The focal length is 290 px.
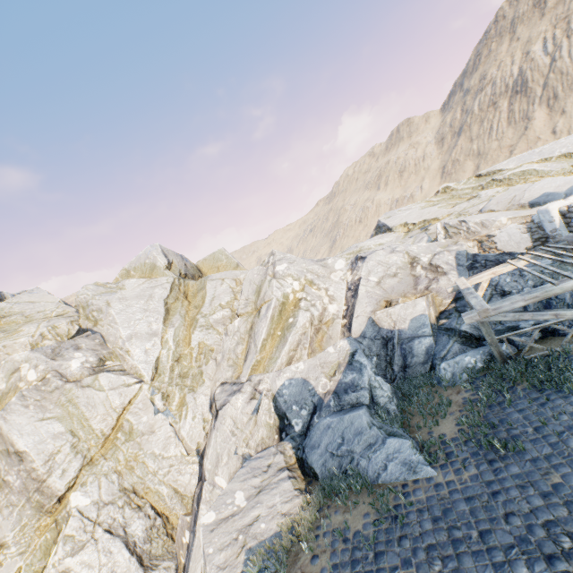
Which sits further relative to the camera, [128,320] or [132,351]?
[128,320]

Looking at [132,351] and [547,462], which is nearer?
[547,462]

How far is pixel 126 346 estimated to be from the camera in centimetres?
1628

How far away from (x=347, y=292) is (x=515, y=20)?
91.5m

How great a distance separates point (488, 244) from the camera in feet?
47.0

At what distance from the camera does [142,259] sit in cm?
2125

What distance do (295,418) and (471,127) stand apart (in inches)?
3069

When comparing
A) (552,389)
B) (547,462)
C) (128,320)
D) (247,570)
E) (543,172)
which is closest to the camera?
(547,462)

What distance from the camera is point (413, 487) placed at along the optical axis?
21.8 feet

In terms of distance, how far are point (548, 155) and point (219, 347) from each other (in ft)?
82.5

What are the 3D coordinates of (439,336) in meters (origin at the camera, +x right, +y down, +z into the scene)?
(6.13, 2.00, 11.51)

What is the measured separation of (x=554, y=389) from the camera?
7262 millimetres

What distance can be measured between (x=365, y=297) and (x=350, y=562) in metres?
10.1

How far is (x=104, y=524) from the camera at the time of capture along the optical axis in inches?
497

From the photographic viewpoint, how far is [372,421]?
28.6 feet

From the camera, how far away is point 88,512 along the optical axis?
1274 centimetres

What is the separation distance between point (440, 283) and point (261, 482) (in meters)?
10.9

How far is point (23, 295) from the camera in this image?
22.1 meters

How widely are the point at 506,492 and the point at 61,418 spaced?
1822cm

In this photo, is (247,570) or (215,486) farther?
(215,486)

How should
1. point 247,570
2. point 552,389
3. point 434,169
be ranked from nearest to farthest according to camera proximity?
point 247,570 → point 552,389 → point 434,169

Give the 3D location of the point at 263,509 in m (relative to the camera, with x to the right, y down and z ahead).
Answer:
(-0.62, 6.06, 7.78)

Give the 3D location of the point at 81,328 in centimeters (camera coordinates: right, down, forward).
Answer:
(-1377, 279, 1920)
